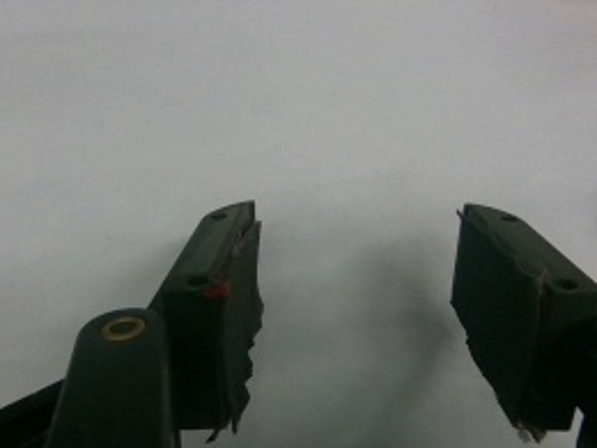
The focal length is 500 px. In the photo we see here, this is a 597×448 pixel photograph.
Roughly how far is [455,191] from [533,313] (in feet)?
0.213

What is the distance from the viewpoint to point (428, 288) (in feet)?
0.382

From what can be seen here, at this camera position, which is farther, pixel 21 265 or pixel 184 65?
pixel 184 65

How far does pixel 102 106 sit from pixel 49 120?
1.4 cm

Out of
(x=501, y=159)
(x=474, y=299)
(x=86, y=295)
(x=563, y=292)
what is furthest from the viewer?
(x=501, y=159)

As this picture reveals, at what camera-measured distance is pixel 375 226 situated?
0.124m

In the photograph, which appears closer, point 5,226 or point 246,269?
point 246,269

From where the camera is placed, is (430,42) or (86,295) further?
(430,42)

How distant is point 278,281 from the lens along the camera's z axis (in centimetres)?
11.6

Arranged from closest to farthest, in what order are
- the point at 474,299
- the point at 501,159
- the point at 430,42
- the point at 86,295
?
the point at 474,299 → the point at 86,295 → the point at 501,159 → the point at 430,42

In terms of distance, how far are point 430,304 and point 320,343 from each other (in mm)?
27

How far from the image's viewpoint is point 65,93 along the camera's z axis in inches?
5.65

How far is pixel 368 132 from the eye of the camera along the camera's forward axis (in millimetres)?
140

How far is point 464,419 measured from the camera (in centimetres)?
10.1

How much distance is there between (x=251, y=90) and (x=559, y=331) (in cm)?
10.7

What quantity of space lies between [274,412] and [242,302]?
0.035 meters

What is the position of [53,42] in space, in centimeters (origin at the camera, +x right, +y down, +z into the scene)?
(-7.5, -5.5, 15.4)

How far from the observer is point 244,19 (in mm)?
163

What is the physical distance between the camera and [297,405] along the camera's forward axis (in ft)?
0.335

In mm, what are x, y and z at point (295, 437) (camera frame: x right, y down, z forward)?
(-1, 43, 99)

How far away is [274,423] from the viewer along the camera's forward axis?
10.0cm

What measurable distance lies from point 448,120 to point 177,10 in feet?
0.311

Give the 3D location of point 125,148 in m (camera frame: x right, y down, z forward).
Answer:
(-0.046, -0.020, 0.134)
